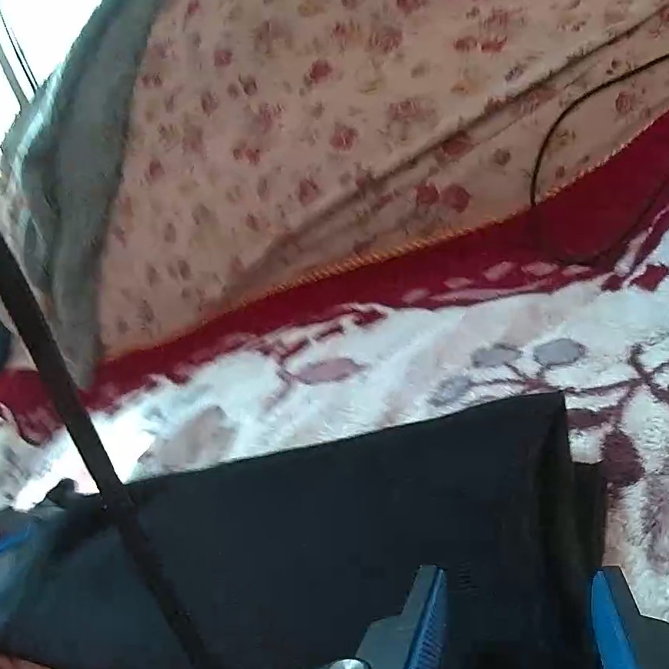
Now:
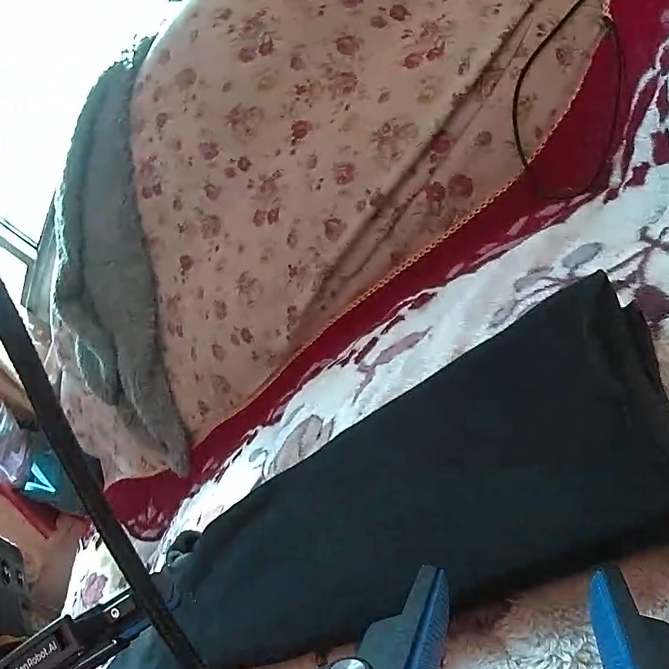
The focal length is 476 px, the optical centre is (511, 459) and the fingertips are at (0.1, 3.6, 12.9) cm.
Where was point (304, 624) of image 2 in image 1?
[168, 667]
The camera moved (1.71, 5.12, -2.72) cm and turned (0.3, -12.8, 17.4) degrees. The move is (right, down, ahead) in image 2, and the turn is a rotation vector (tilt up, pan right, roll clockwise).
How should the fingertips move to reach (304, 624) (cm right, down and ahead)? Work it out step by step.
Match in image 1: (168, 667)
Lens distortion: too large to triangulate
Estimated depth ≈ 19.1 cm
Right of the camera ≈ -9.4 cm
Down from the camera ≈ 7.5 cm
From the fingertips = (right, down, depth) - fingertips = (-9.4, 7.5, 19.1) - (0.1, 3.6, 12.9) = (-9.5, 3.9, 6.2) cm
Is that point where the fingertips would close? no
